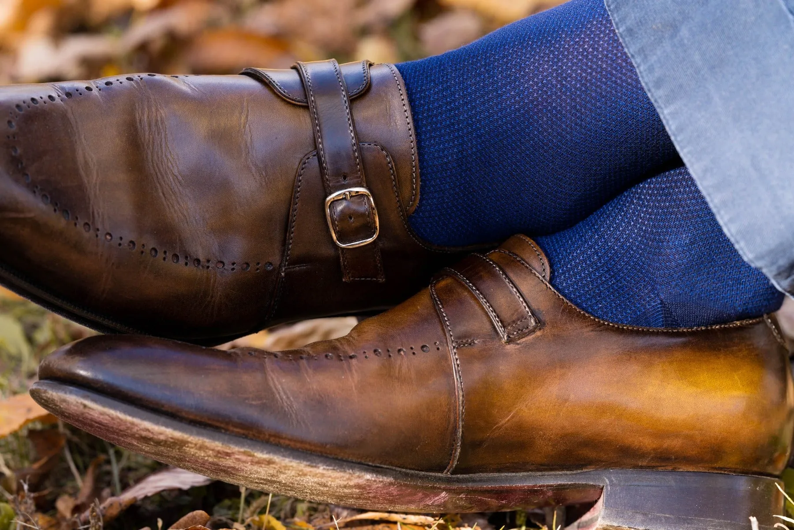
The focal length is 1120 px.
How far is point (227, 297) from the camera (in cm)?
42.2
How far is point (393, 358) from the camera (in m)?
0.41
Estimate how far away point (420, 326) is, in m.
0.42
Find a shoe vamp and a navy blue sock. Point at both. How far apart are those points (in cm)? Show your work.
Shoe vamp: at (294, 390), depth ≈ 39.9 cm
Navy blue sock: at (658, 261), depth ≈ 43.7 cm
Offset in the image plane ≈ 14.6 cm
Depth offset = 43.7 - 39.9 = 3.8 cm
Total distance = √(offset in the image plane² + depth offset²) = √(14.6² + 3.8²) = 15.1 cm
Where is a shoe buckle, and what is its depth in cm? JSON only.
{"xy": [347, 197], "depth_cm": 42.6}
